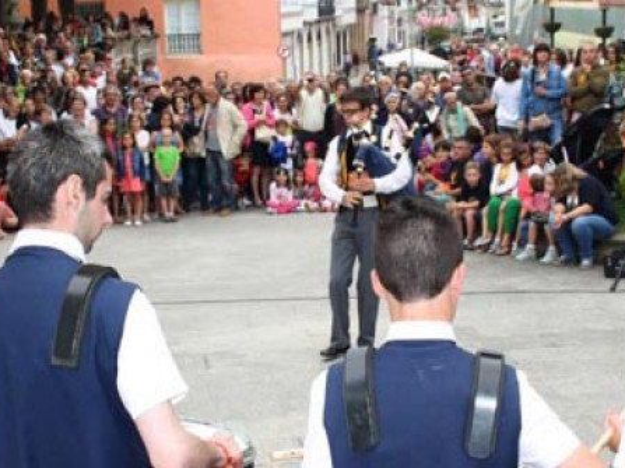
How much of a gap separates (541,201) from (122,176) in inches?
203

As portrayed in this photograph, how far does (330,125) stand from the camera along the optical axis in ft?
56.4

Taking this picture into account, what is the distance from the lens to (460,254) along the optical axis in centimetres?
293

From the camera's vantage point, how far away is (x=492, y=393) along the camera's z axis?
2700 millimetres

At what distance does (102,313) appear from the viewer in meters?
2.99

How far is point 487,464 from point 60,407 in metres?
0.96

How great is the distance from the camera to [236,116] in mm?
16073

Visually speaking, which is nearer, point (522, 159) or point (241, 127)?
point (522, 159)

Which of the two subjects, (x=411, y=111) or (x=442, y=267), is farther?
(x=411, y=111)

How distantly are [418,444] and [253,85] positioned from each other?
1501 centimetres

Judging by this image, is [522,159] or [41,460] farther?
[522,159]

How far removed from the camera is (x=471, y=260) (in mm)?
12791

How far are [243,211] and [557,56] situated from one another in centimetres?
434

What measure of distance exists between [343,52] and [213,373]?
5627 centimetres

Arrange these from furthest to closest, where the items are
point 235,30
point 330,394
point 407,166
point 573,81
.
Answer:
point 235,30 > point 573,81 > point 407,166 > point 330,394

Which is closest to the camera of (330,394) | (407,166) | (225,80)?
(330,394)

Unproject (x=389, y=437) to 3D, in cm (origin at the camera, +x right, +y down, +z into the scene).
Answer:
(15, 40, 272)

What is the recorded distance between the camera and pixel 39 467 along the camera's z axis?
3.08 m

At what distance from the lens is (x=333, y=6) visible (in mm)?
57257

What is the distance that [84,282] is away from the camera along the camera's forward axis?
119 inches

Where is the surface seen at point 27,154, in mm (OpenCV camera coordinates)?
(-667, -186, 3218)

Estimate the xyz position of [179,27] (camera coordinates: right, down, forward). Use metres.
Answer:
(-3.93, -6.12, 40.76)

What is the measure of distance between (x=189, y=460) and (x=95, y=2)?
124ft
